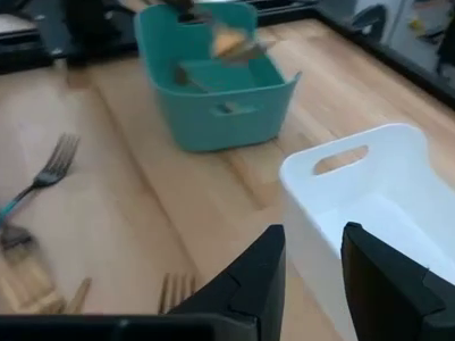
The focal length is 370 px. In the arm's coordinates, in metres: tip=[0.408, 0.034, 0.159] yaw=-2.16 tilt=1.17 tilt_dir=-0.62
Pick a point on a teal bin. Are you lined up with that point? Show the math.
Teal bin: pixel (222, 110)
Spot straight below the gripper: below the picture
Error right in the picture ≈ -0.058 m
Error up in the picture ≈ 0.220 m
Picture right, in the arm's axes = (cos(yaw), sin(yaw)) = (cos(-2.16), sin(-2.16)) = (-0.556, -0.831)
Picture up, in the arm's axes = (-sin(yaw), cos(yaw)) = (0.831, -0.556)
Move = error right · picture right + error up · picture up = -0.058 · (-0.556, -0.831) + 0.220 · (0.831, -0.556) = (0.215, -0.074) m
New position = tip + move = (0.408, 0.034) + (0.215, -0.074) = (0.623, -0.040) m
Length of the move = √(0.215² + (-0.074)²) = 0.227 m
Lined up (within 0.02 m)? 0.227 ≥ 0.02, so no
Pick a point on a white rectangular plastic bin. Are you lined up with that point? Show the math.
White rectangular plastic bin: pixel (384, 191)
Spot straight below the gripper: below the picture
Error right in the picture ≈ 0.099 m
Error up in the picture ≈ 0.181 m
Picture right, in the arm's axes = (cos(yaw), sin(yaw)) = (cos(-2.16), sin(-2.16)) = (-0.556, -0.831)
Picture up, in the arm's axes = (-sin(yaw), cos(yaw)) = (0.831, -0.556)
Move = error right · picture right + error up · picture up = 0.099 · (-0.556, -0.831) + 0.181 · (0.831, -0.556) = (0.095, -0.183) m
New position = tip + move = (0.408, 0.034) + (0.095, -0.183) = (0.503, -0.149) m
Length of the move = √(0.095² + (-0.183)²) = 0.206 m
Lined up (within 0.02 m)? 0.206 ≥ 0.02, so no
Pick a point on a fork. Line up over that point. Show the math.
Fork: pixel (53, 172)
Spot straight below the gripper: below the picture
Error right in the picture ≈ -0.212 m
Error up in the picture ≈ 0.182 m
Picture right, in the arm's axes = (cos(yaw), sin(yaw)) = (cos(-2.16), sin(-2.16)) = (-0.556, -0.831)
Picture up, in the arm's axes = (-sin(yaw), cos(yaw)) = (0.831, -0.556)
Move = error right · picture right + error up · picture up = -0.212 · (-0.556, -0.831) + 0.182 · (0.831, -0.556) = (0.269, 0.075) m
New position = tip + move = (0.408, 0.034) + (0.269, 0.075) = (0.677, 0.109) m
Length of the move = √(0.269² + 0.075²) = 0.279 m
Already lined up (within 0.02 m)? 0.279 ≥ 0.02, so no
